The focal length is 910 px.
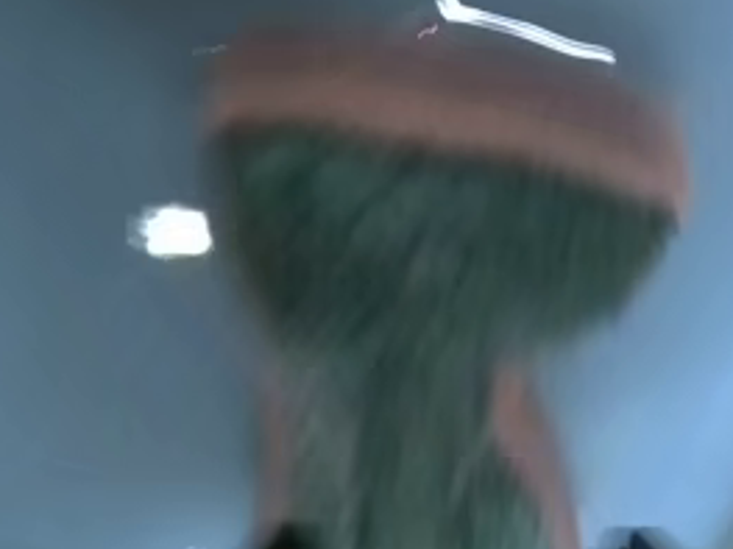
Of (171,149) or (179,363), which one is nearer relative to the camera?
(171,149)

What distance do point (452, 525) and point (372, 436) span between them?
18 mm

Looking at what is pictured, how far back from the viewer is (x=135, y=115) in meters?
0.11

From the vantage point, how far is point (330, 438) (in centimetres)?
11.0

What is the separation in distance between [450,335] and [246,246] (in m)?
0.02

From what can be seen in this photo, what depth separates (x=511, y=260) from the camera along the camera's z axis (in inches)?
3.78

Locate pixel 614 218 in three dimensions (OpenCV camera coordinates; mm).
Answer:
(27, -6, 95)

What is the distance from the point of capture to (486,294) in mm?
98

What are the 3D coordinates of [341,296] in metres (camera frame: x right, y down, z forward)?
(-0.002, 0.002, 0.100)

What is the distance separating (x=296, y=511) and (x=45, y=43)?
2.51 inches

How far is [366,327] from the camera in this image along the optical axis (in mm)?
101

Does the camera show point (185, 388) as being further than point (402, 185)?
Yes

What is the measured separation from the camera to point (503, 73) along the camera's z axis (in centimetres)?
9.6

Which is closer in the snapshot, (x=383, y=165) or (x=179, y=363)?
(x=383, y=165)

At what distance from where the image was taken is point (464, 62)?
0.315ft

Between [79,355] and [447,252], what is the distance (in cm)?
6.3

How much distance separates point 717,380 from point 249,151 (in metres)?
0.08

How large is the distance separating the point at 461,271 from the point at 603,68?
0.096 ft

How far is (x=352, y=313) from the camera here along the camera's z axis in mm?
101

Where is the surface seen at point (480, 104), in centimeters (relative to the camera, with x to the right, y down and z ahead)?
(1.2, -1.8, 9.3)

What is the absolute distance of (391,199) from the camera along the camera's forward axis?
0.307 ft
